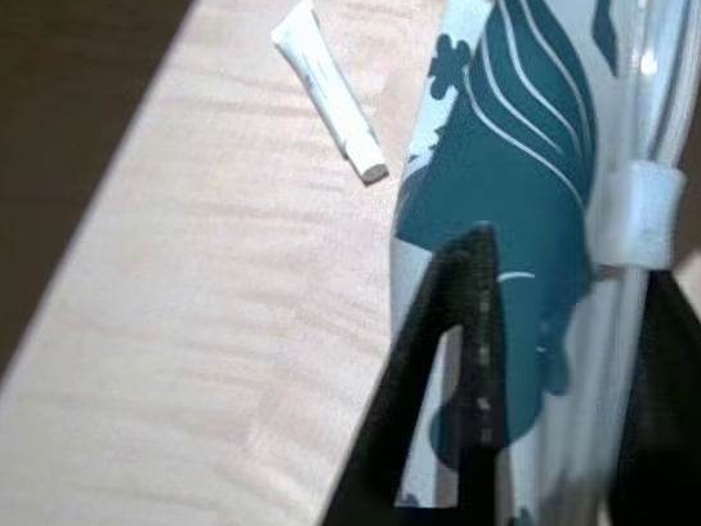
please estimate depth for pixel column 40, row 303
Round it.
29 cm
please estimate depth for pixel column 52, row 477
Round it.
26 cm
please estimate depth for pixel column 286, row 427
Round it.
26 cm
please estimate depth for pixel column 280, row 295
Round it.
27 cm
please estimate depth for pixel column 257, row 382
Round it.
26 cm
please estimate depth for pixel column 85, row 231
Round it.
30 cm
